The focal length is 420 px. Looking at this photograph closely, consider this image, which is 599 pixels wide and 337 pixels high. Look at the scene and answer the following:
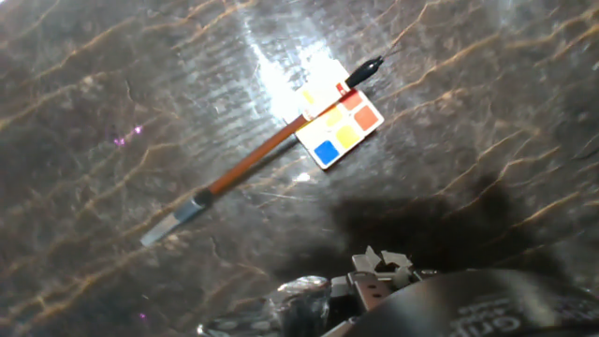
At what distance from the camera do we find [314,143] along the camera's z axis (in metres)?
0.298

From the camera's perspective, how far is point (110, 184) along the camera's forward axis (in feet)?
1.173

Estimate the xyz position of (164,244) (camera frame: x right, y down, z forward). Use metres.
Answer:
(-0.120, 0.062, 0.359)

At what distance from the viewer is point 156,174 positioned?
356 millimetres

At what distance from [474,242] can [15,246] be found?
38.8cm

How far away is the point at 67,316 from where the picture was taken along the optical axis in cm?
36.4

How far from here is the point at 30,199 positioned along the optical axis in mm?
359

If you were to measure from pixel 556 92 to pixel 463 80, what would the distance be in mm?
76

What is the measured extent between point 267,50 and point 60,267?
9.99 inches

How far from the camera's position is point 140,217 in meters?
0.358

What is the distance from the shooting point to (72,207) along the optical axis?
35.9 centimetres

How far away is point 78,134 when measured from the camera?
1.167 feet

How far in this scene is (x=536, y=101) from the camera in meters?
0.348

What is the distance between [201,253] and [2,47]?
9.41 inches

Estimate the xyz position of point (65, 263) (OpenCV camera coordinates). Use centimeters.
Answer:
(-20.4, 7.8, 36.2)

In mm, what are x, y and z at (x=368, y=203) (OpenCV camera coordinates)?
(52, 27, 355)

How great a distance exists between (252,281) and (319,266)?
0.059m

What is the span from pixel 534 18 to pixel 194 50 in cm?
27.9
